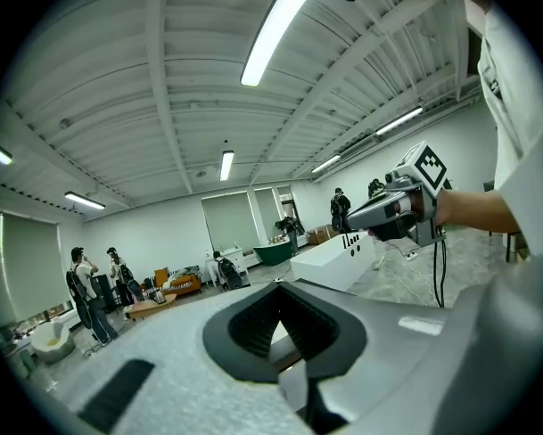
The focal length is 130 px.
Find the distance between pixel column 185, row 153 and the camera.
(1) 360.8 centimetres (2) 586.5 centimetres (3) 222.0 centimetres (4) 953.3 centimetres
(3)
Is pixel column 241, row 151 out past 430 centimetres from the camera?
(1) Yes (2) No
(2)
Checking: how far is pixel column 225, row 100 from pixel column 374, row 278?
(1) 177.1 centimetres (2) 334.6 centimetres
(2)
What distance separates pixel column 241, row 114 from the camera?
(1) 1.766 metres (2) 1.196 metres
(1)
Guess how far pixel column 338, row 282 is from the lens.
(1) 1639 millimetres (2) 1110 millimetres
(1)
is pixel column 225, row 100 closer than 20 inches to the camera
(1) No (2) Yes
(1)
